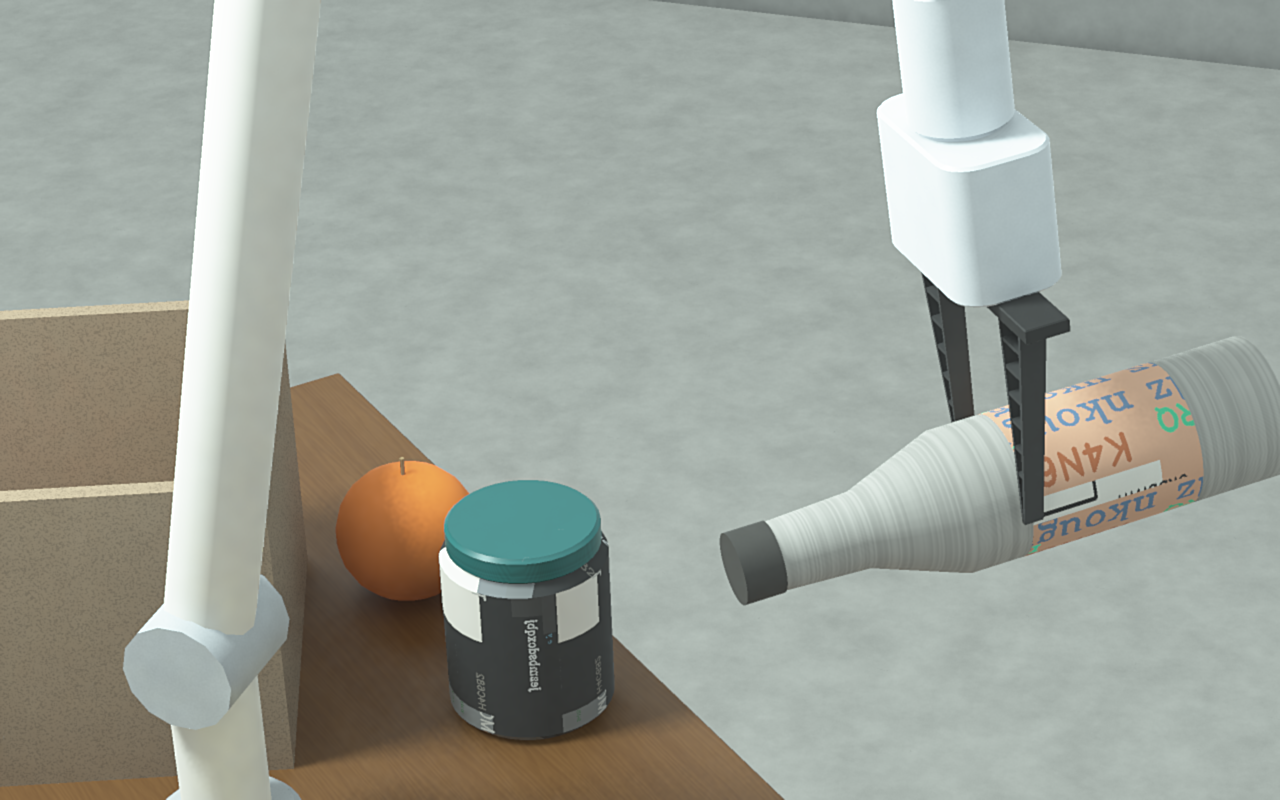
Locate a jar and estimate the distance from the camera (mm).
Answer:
(527, 609), 1510 mm

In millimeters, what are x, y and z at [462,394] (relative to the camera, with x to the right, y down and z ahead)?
(-218, -7, 3688)

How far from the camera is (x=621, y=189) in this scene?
13.698ft

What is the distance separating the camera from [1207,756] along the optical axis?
3.005 meters

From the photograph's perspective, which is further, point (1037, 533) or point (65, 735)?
point (65, 735)

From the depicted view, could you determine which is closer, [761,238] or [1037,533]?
[1037,533]

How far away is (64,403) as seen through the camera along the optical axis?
164.5 cm

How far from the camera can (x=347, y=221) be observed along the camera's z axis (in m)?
4.114

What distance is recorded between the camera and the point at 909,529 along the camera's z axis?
1.180 meters

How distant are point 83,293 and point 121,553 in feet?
8.320

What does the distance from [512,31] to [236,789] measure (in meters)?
3.339

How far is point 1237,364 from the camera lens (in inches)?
47.65

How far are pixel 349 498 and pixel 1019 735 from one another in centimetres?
152.2

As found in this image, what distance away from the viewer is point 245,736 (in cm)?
141.5

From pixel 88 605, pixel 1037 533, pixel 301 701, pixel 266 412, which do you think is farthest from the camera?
pixel 301 701

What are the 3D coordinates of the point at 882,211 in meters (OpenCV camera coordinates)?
(0.330, -0.257, 4.090)

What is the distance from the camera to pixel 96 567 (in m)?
1.475

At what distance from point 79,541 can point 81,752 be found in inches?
5.01
